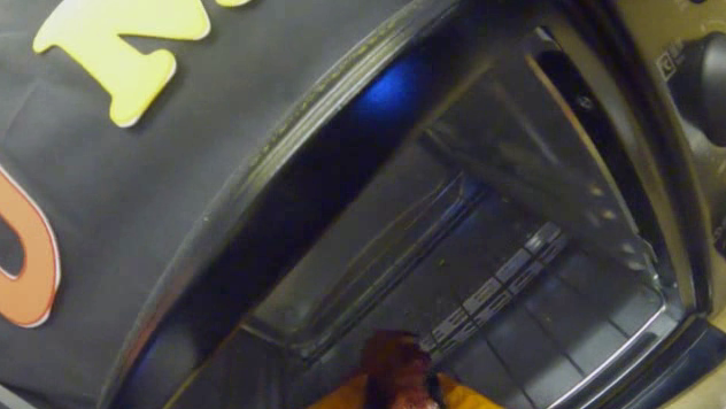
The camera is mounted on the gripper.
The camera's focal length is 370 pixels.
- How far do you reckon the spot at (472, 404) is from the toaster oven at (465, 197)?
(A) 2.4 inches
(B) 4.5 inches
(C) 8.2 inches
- (C) 8.2 inches
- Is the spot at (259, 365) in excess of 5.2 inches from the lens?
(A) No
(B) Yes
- (B) Yes
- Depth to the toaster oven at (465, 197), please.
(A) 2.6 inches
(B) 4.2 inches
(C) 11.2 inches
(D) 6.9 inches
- (C) 11.2 inches
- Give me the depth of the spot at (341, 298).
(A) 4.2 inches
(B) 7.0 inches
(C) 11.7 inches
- (C) 11.7 inches
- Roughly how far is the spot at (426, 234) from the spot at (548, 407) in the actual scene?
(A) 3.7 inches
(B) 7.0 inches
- (B) 7.0 inches
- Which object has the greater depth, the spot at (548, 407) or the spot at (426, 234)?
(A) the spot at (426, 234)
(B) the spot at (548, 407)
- (A) the spot at (426, 234)
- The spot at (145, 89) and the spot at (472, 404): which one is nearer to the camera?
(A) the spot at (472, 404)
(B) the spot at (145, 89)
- (A) the spot at (472, 404)
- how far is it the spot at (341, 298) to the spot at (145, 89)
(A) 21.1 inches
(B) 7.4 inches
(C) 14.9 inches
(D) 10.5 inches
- (C) 14.9 inches
